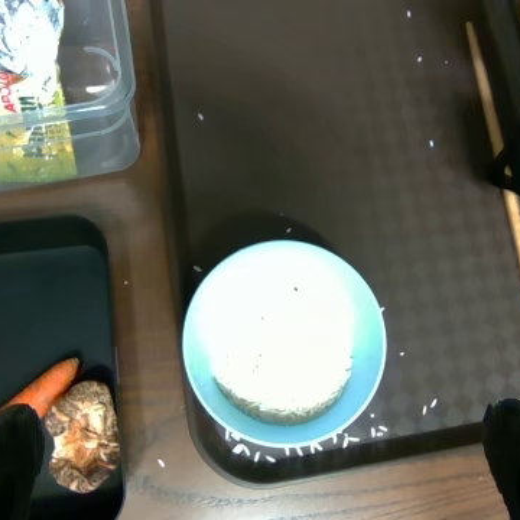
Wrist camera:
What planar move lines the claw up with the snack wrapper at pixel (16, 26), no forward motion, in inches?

The offset is 5.9 inches to the left and 3.0 inches up.

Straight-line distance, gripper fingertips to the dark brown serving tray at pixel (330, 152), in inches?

It's 11.3 inches.

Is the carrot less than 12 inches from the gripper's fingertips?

Yes

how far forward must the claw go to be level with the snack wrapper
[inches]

9.5 inches in the pointing direction.

